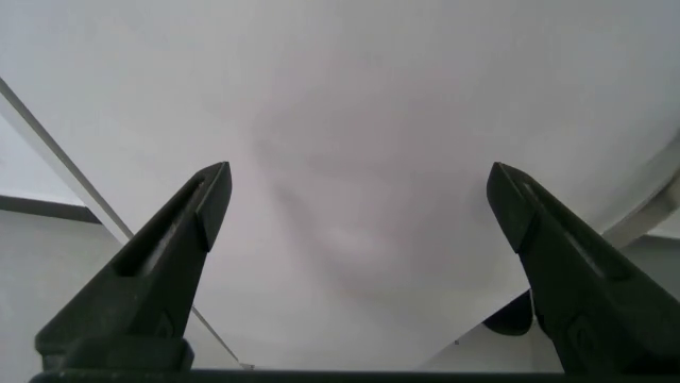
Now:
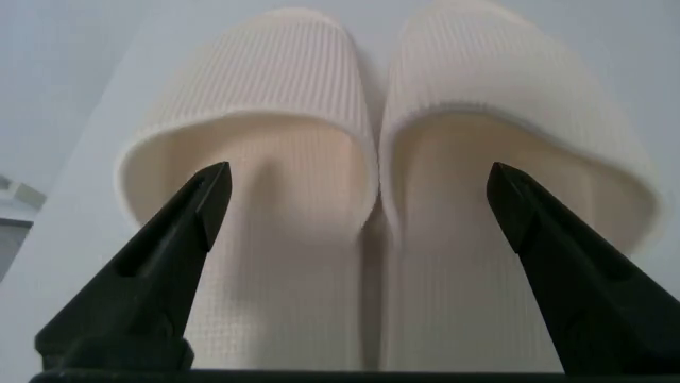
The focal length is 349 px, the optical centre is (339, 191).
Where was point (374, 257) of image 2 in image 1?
out of view
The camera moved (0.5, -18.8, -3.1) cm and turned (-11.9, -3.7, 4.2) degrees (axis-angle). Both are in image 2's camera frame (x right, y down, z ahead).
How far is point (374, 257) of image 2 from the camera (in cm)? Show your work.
In image 1: out of view, so can't triangulate
Depth ≈ 16.0 cm
